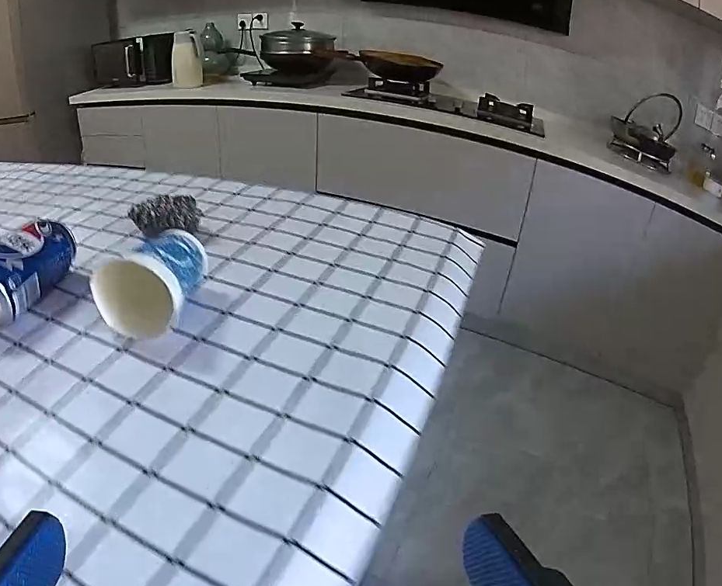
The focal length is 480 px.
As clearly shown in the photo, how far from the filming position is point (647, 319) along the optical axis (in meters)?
1.541

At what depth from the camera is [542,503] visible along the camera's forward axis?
122.8 centimetres

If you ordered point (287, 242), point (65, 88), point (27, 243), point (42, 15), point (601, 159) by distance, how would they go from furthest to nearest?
point (65, 88) → point (42, 15) → point (601, 159) → point (287, 242) → point (27, 243)

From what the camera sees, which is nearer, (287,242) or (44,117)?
(287,242)

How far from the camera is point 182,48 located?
66.82 inches

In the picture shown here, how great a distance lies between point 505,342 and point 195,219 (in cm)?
157.6

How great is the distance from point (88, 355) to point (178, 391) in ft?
0.282

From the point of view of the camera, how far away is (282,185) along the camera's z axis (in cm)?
183.3

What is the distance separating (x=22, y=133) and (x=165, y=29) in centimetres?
94.4

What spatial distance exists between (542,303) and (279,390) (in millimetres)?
1577

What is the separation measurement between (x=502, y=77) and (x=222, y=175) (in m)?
1.258

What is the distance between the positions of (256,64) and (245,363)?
2.227 meters

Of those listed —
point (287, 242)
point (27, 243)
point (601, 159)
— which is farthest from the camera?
point (601, 159)

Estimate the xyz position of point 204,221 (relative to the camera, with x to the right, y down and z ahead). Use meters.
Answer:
(-0.171, -0.084, 0.512)

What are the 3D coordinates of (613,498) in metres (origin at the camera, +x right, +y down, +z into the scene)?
(0.834, 0.588, 1.259)

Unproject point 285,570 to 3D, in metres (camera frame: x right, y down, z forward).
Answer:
(-0.032, 0.132, 0.198)

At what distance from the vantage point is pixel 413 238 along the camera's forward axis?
1.707 feet

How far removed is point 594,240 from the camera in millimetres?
1502

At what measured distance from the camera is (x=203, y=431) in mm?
265

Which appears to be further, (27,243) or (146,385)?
(27,243)

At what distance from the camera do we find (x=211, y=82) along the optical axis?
188.4 centimetres

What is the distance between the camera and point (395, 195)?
169.7 centimetres

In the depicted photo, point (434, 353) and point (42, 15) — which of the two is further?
point (42, 15)
